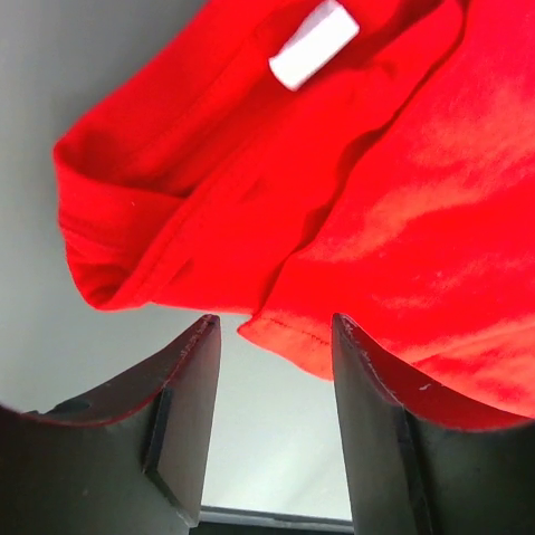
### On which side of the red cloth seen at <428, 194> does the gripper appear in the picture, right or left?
left

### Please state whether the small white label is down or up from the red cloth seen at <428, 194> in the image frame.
up

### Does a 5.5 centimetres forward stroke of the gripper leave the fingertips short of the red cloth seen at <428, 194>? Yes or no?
no

